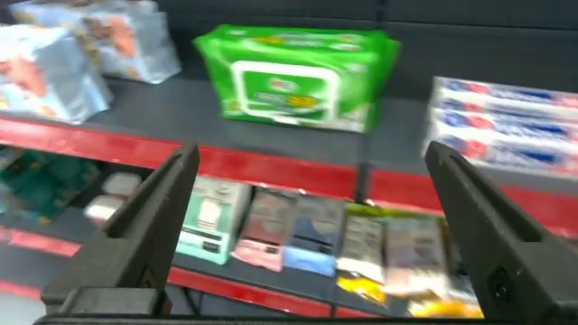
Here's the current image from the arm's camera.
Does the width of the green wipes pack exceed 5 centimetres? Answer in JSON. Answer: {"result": true}
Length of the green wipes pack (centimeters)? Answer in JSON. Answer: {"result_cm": 19.6}
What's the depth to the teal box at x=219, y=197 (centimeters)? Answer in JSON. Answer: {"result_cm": 70.3}
